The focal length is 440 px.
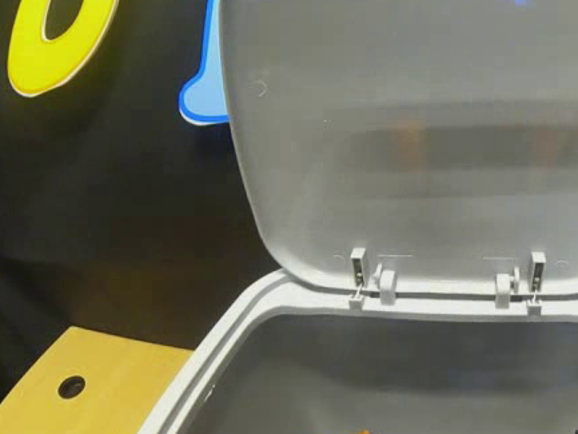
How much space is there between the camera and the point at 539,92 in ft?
0.456

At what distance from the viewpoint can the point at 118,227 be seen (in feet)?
1.660

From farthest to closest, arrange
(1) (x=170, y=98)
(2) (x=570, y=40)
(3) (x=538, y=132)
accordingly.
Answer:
1. (1) (x=170, y=98)
2. (3) (x=538, y=132)
3. (2) (x=570, y=40)

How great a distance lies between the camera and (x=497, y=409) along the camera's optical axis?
0.228m

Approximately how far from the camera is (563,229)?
16.3 cm

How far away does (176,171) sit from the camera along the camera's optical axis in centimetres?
43.6

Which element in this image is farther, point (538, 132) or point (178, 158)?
point (178, 158)

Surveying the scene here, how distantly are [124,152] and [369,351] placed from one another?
366 millimetres

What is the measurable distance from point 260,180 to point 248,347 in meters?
0.090

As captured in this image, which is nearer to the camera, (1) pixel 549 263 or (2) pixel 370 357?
(1) pixel 549 263

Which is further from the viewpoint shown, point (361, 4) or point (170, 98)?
point (170, 98)

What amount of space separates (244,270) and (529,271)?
32.7 centimetres

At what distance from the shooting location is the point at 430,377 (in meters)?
0.230

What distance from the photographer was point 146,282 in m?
0.534

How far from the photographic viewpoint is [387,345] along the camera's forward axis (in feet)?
0.734

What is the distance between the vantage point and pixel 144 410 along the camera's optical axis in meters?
0.496

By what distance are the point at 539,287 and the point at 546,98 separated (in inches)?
4.19

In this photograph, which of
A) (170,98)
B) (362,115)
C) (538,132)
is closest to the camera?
(538,132)

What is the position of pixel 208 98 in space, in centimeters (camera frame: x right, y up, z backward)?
(-8.1, 11.9, -37.3)

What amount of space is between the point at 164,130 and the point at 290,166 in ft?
0.889

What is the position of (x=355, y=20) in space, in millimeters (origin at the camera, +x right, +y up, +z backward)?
(18, 88, -154)

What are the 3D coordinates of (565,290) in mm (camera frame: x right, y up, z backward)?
(133, -40, -174)

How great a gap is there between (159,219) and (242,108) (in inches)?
12.37
